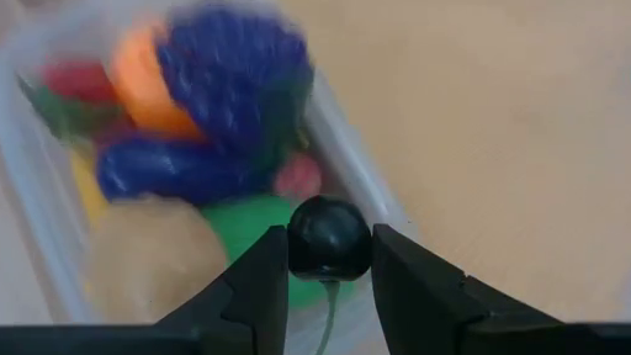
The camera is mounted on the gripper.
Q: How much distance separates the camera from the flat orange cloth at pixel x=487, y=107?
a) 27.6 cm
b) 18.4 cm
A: b
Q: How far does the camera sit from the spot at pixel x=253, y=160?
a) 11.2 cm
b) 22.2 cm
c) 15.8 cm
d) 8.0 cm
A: c
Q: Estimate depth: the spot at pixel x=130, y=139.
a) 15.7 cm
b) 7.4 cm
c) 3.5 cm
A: a
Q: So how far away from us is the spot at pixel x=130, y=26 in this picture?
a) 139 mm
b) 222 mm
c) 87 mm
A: b
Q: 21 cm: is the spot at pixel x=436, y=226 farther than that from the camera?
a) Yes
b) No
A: b
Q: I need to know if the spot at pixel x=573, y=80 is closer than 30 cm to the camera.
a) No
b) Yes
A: b
